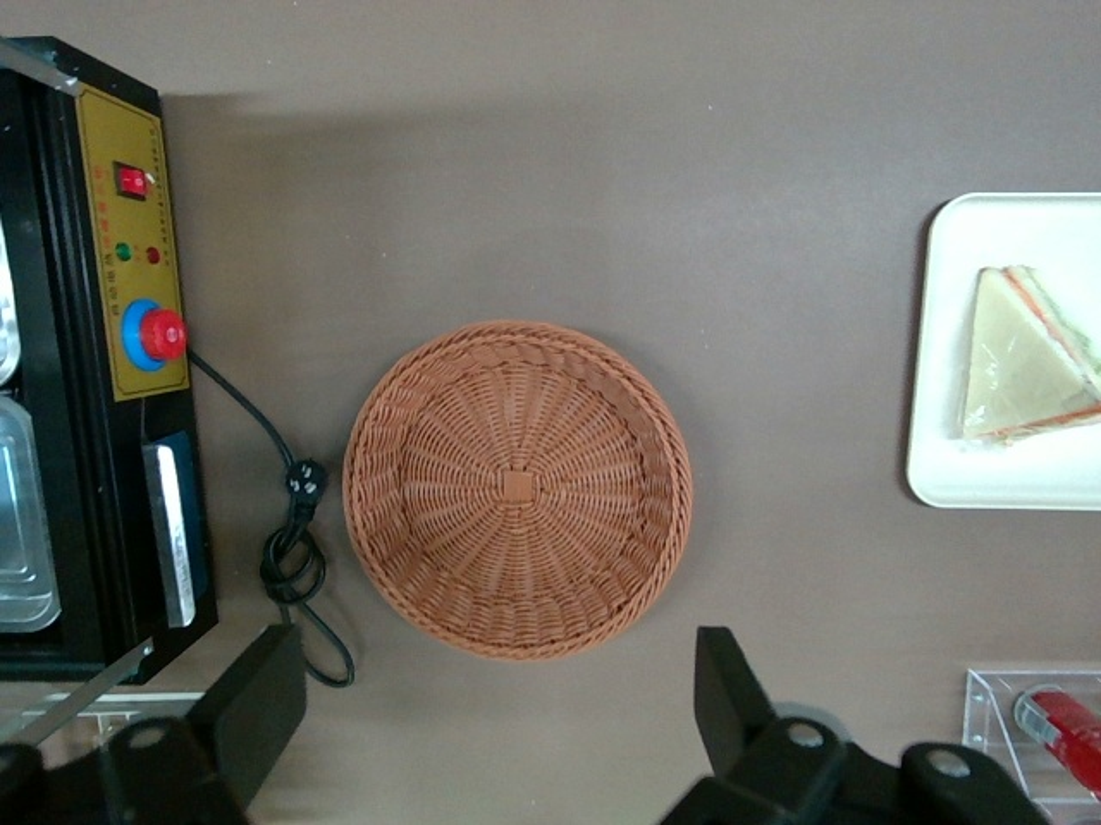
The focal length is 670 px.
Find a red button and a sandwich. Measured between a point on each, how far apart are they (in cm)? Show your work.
Red button: at (160, 332), depth ≈ 53.2 cm
Sandwich: at (1024, 353), depth ≈ 56.3 cm
Difference across the image ≈ 71.5 cm
Depth difference = 56.3 - 53.2 = 3.1 cm
Distance = √(difference across the image² + depth difference²) = √(71.5² + 3.1²) = 71.6 cm
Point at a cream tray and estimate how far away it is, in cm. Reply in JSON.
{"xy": [1007, 232], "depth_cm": 54.8}
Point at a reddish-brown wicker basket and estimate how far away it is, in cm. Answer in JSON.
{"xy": [518, 487], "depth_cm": 59.4}
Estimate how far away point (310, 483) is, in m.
0.594
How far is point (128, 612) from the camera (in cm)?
52.1
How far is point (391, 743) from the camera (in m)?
0.664
